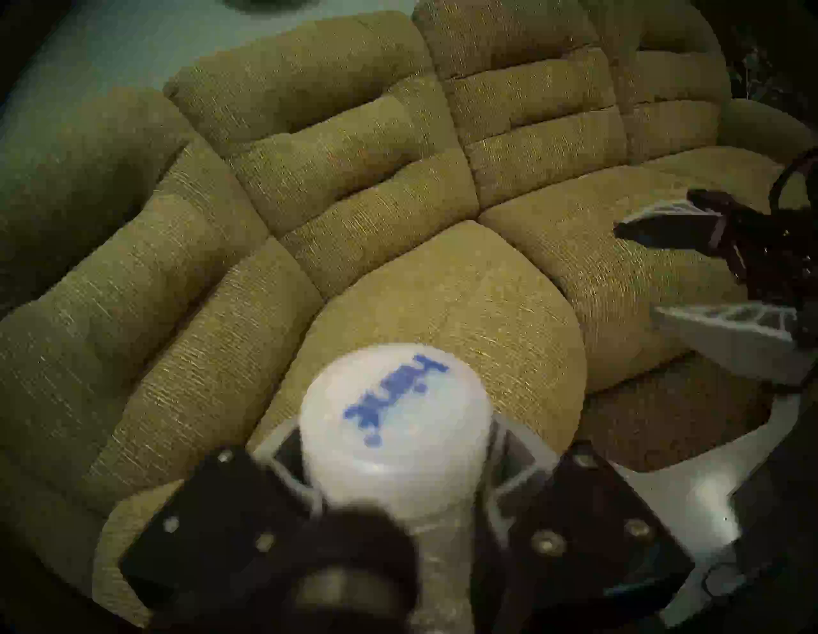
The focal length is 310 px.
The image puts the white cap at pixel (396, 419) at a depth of 7.9 centimetres.
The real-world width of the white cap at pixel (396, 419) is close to 5.1 centimetres.
